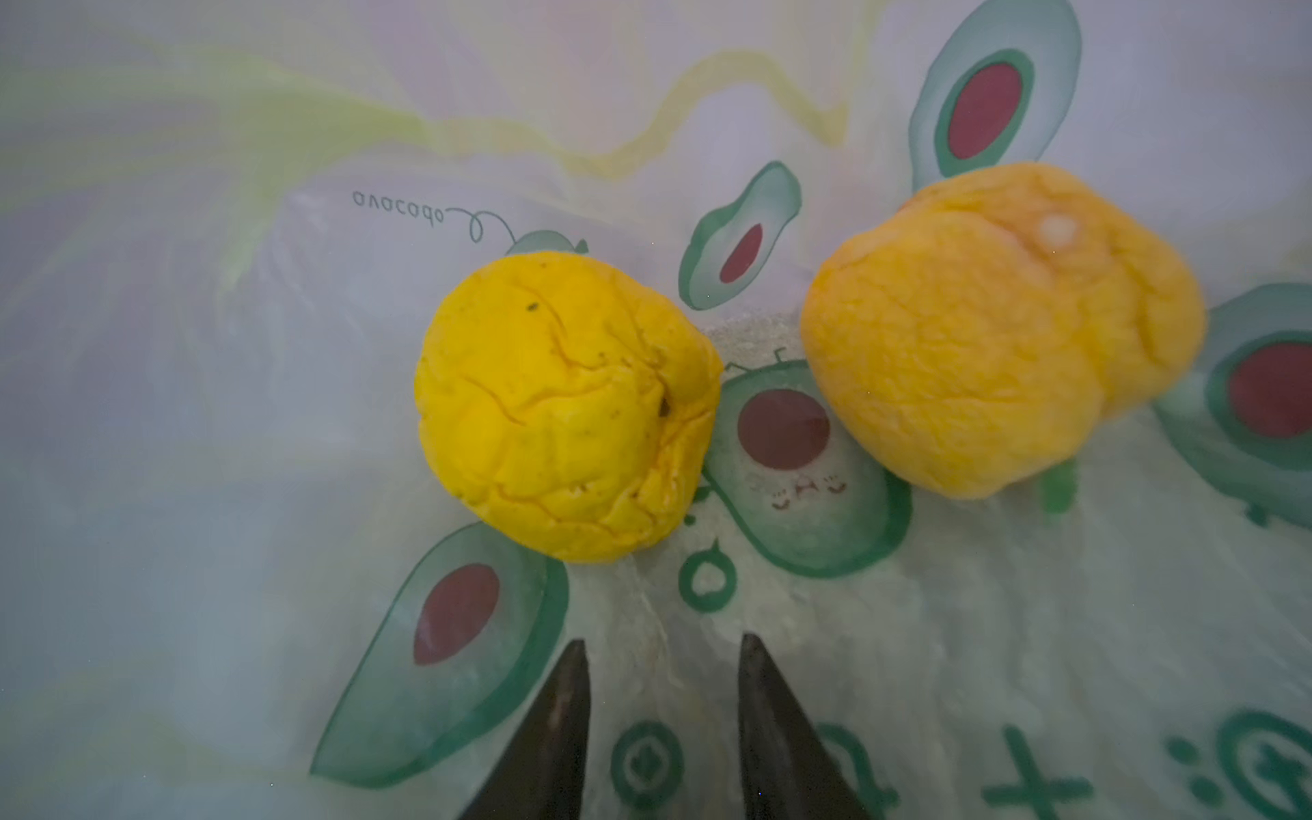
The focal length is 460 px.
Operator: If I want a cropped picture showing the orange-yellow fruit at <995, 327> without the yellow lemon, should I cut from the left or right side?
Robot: left
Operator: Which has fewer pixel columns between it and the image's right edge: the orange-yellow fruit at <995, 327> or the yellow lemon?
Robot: the orange-yellow fruit
